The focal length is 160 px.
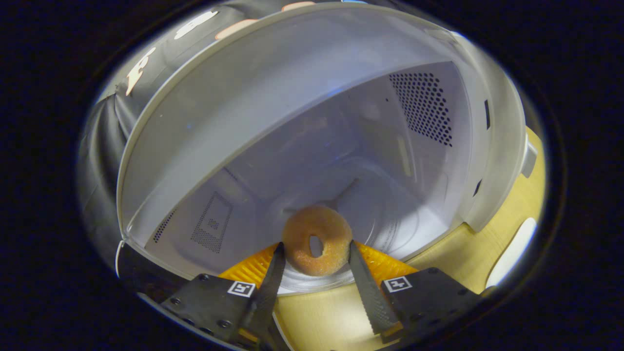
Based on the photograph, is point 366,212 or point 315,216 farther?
point 366,212

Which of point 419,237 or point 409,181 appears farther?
point 409,181

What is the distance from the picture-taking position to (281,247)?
0.12m

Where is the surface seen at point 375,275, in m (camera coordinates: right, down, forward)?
(0.040, 0.068, 0.076)

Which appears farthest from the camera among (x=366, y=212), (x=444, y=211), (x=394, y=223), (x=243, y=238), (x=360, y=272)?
(x=243, y=238)

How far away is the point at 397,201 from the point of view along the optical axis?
0.18 m

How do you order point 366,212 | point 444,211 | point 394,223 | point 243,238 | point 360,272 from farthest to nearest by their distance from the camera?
point 243,238 → point 366,212 → point 394,223 → point 444,211 → point 360,272

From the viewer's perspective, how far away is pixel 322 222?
135mm

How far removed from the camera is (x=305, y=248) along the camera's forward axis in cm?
12.5

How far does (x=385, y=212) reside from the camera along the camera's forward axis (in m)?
0.17

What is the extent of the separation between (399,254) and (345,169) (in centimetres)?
18.9

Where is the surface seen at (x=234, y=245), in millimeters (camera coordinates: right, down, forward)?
(-123, 118, 204)

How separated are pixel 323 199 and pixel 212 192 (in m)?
0.20

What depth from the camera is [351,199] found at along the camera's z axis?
22.2 centimetres

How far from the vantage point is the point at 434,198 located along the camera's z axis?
0.431 feet

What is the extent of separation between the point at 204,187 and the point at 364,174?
0.916 feet

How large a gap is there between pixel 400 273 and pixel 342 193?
0.17m

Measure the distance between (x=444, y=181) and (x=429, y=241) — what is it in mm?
77

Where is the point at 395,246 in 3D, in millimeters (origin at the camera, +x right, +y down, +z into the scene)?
(91, 82, 138)

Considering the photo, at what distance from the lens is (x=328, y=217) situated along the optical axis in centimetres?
13.8

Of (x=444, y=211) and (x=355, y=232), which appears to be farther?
(x=355, y=232)

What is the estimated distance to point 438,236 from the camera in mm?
120
